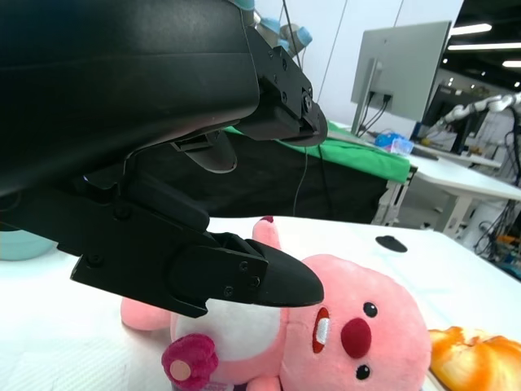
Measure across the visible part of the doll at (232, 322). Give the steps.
Real size ≈ 23.6 cm
Edges: (124, 322), (424, 322)
Size in pixels = 424 - 124 = 300 px
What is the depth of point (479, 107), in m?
2.14
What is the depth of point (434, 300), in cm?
43.8
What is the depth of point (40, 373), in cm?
21.6
